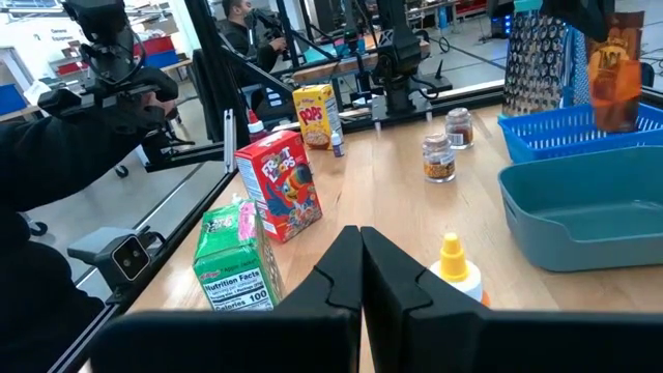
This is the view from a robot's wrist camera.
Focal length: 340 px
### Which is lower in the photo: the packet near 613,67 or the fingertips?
the fingertips

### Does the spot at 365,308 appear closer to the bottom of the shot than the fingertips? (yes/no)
yes

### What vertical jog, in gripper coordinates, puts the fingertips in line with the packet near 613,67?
up by 4.7 centimeters

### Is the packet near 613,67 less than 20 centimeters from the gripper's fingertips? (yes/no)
no

